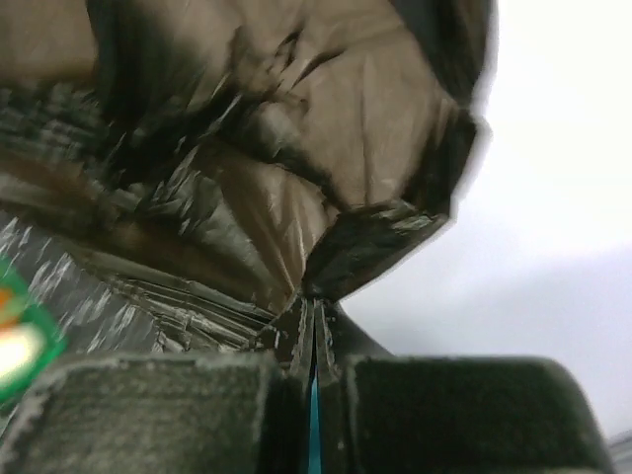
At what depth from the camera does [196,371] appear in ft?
0.112

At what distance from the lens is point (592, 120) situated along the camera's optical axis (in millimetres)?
377

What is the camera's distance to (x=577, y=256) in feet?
1.452

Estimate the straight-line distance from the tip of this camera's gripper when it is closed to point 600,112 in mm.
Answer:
381

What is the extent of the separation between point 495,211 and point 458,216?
1.68 inches

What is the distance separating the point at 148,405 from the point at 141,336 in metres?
0.728

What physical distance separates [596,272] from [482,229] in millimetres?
134

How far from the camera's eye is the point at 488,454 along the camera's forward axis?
2.9cm

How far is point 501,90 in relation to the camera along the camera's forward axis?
39.8 centimetres

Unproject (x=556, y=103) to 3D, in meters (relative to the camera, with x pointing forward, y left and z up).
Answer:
(0.383, -0.237, 0.138)

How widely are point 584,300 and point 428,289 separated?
0.192 meters

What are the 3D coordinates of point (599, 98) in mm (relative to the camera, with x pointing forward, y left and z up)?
(367, -268, 137)

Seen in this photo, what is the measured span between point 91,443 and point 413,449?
2.5 centimetres

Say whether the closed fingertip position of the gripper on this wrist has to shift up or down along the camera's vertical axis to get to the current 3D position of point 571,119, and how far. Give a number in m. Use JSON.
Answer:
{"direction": "up", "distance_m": 0.141}

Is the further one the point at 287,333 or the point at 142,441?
the point at 287,333

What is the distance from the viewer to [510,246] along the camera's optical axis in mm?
472

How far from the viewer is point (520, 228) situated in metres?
0.455

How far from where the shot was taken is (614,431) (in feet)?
1.798

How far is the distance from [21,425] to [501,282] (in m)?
0.542

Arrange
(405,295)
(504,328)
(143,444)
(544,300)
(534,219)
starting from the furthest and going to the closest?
1. (405,295)
2. (504,328)
3. (544,300)
4. (534,219)
5. (143,444)

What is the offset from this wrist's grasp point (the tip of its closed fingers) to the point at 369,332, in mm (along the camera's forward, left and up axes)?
(530, -89, -141)

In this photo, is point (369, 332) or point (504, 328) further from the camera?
point (369, 332)

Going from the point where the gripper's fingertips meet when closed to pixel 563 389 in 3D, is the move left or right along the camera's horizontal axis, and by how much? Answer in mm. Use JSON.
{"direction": "right", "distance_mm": 23}

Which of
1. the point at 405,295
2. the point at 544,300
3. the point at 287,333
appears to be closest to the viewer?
the point at 287,333

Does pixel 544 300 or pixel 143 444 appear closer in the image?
pixel 143 444

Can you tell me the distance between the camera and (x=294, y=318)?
0.104m

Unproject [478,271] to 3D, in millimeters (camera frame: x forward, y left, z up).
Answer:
(510, -210, -40)
